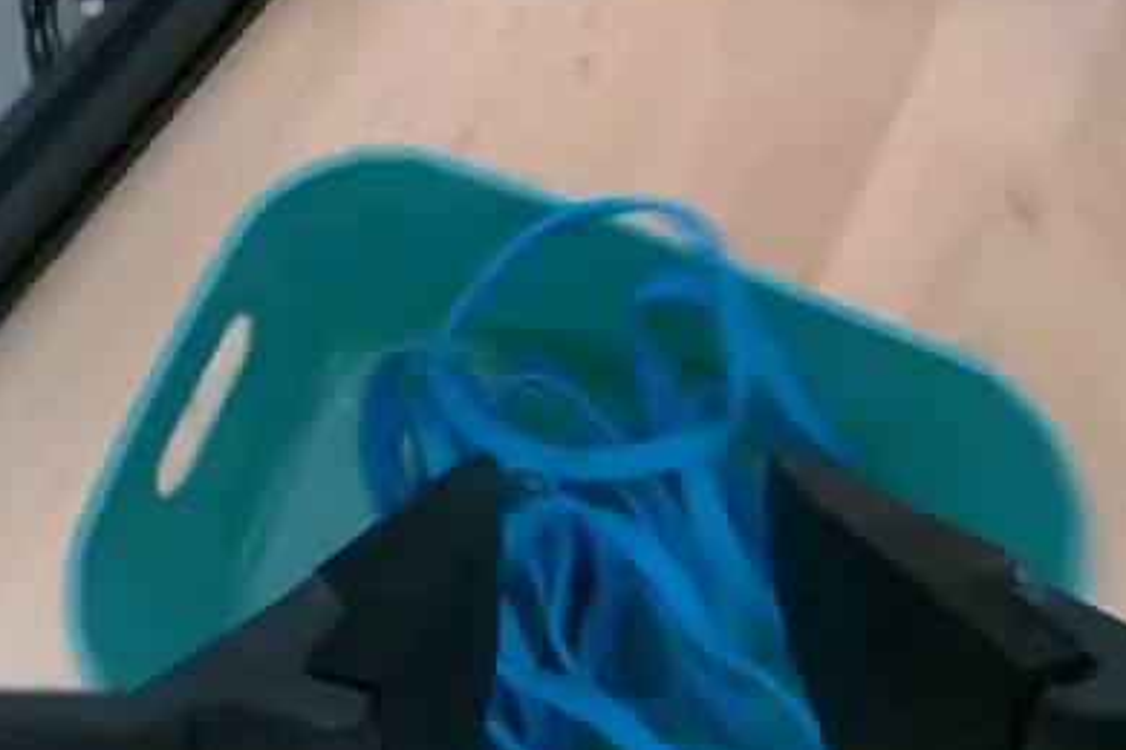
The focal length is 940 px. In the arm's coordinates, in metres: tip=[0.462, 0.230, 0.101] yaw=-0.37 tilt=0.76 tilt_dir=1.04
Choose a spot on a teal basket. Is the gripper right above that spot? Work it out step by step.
Teal basket: pixel (232, 503)
Where the gripper would land: (553, 597)
Offset right in the picture ≈ -0.061 m
Offset up in the picture ≈ 0.018 m
Picture right, in the arm's axes = (cos(yaw), sin(yaw)) = (cos(-0.37), sin(-0.37)) = (0.932, -0.362)
Picture up, in the arm's axes = (-sin(yaw), cos(yaw)) = (0.362, 0.932)
Move = offset right × picture right + offset up × picture up = -0.061 × (0.932, -0.362) + 0.018 × (0.362, 0.932) = (-0.050, 0.039) m
New position = tip + move = (0.462, 0.230) + (-0.050, 0.039) = (0.412, 0.269) m
Length of the move = √((-0.050)² + 0.039²) = 0.063 m
Lined up (within 0.02 m)? 0.063 ≥ 0.02, so no
